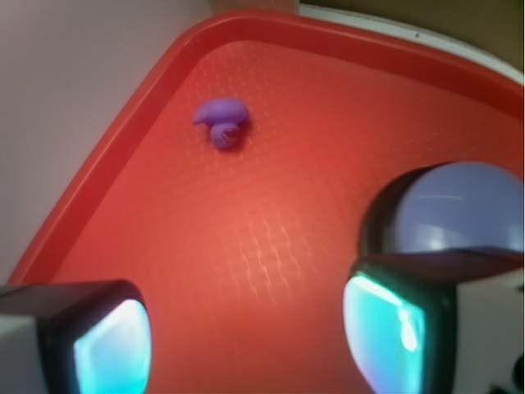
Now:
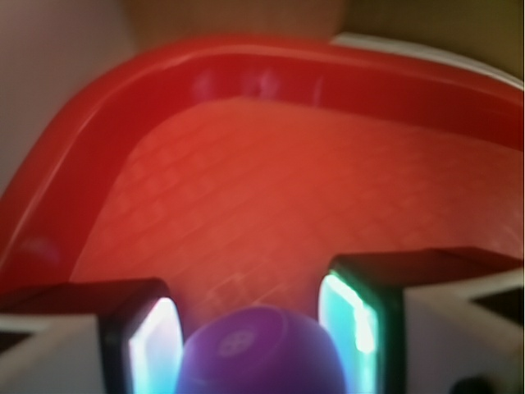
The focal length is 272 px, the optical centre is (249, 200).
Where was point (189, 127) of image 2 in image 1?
[224, 51]
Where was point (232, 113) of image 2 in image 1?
[244, 47]
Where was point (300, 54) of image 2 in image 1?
[275, 21]
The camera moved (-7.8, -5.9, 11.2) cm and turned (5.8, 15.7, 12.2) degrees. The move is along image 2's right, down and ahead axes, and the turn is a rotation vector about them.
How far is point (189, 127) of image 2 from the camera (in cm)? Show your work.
Same point in image 1: (224, 51)
Lens distortion: small
With the camera's turn undone = (224, 51) rotated by (-5.8, -15.7, -12.2) degrees = (119, 92)
Parallax in x = 119 - 189 = -70 px
Pixels from centre = 119 - 249 = -130 px
Depth = (focal length * move right - pixels from centre * move ahead) / parallax = (272 * (-7.8) - (-130) * 11.2) / (-70) = (-2121.6 - (-1456)) / (-70) = -665.6 / (-70) = 9.5 cm
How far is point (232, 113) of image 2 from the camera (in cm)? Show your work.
Same point in image 1: (244, 47)
Lens distortion: small
With the camera's turn undone = (244, 47) rotated by (-5.8, -15.7, -12.2) degrees = (139, 86)
Parallax in x = 139 - 232 = -93 px
Pixels from centre = 139 - 249 = -110 px
Depth = (focal length * move right - pixels from centre * move ahead) / parallax = (272 * (-7.8) - (-110) * 11.2) / (-93) = (-2121.6 - (-1232)) / (-93) = -889.6 / (-93) = 9.6 cm
